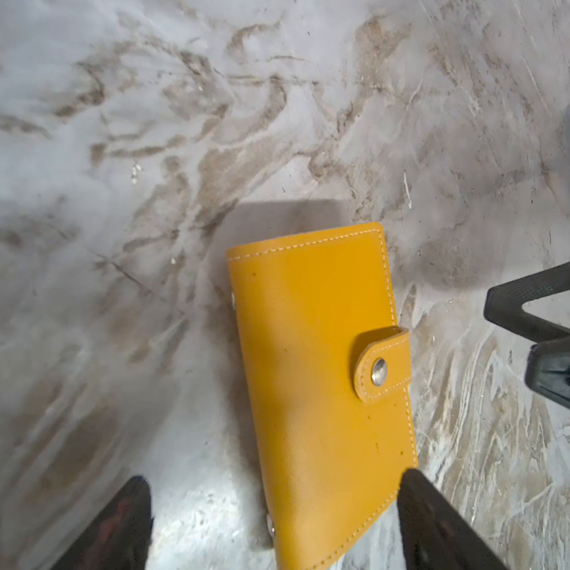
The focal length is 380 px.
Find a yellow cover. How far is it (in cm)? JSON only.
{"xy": [312, 284], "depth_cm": 12.6}
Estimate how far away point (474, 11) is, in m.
0.27
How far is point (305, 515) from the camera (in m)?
0.12
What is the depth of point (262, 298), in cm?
11.7
